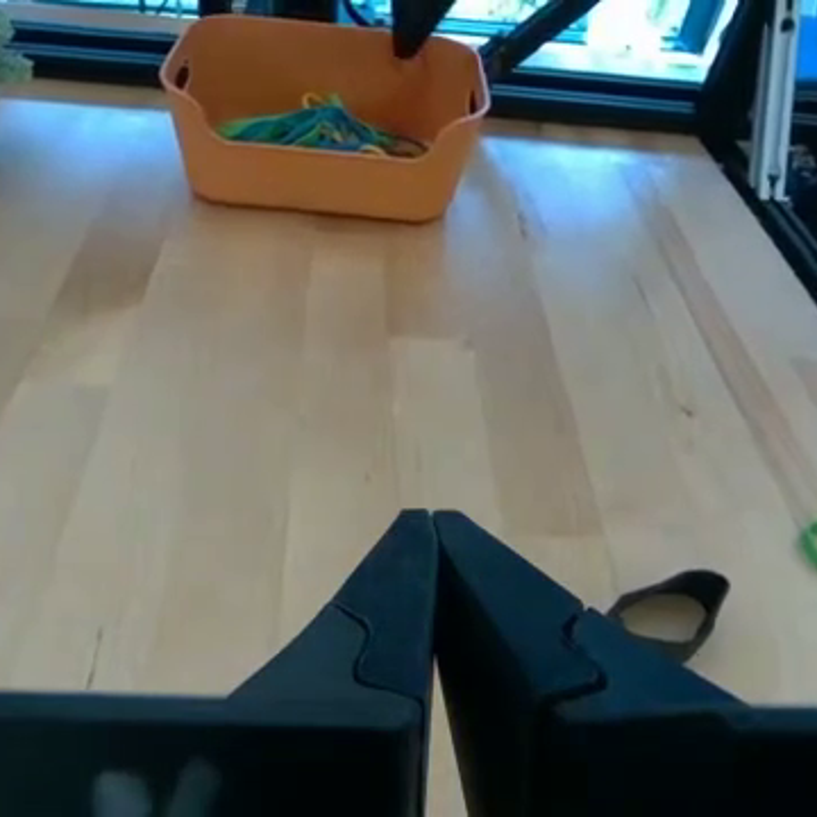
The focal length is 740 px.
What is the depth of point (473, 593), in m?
0.079
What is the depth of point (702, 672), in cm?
28.4
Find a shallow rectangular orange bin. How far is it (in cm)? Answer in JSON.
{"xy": [246, 64], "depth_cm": 54.4}
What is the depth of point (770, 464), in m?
0.365
